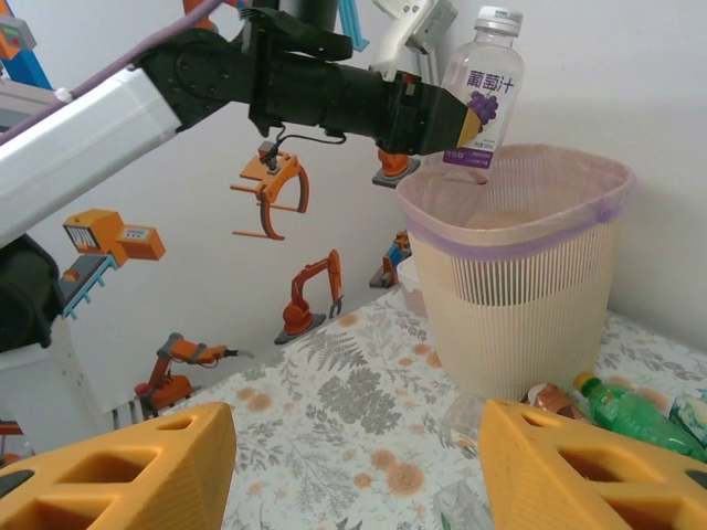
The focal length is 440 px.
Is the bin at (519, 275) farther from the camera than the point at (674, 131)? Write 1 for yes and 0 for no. 0
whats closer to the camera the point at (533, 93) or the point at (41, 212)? The point at (41, 212).
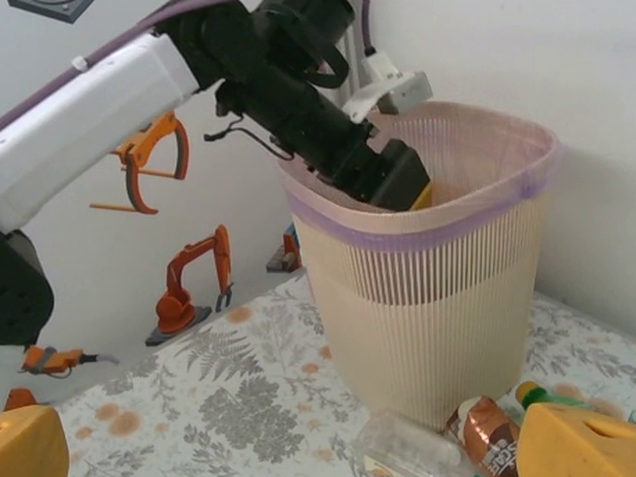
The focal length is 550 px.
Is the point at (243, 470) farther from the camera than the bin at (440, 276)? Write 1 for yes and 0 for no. 1
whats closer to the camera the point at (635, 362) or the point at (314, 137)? The point at (314, 137).
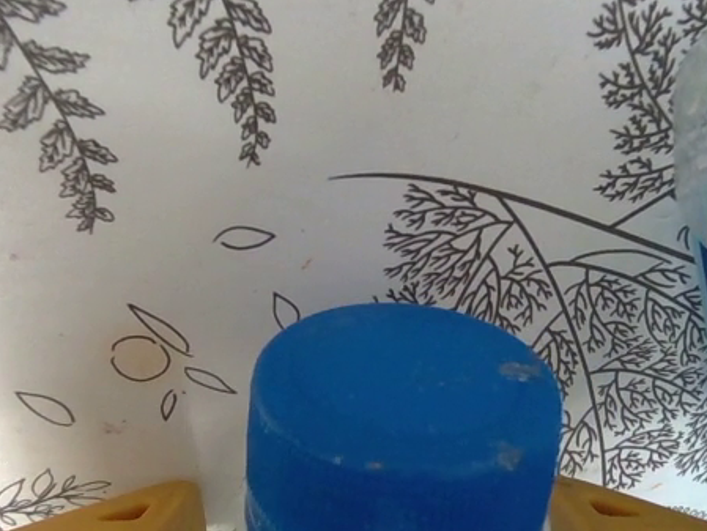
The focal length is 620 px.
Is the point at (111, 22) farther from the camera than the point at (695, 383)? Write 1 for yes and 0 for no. 0
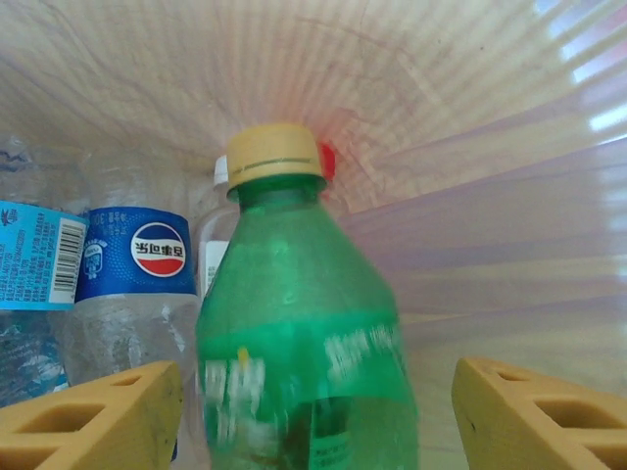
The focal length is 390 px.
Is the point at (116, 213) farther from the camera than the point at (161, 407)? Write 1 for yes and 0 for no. 1
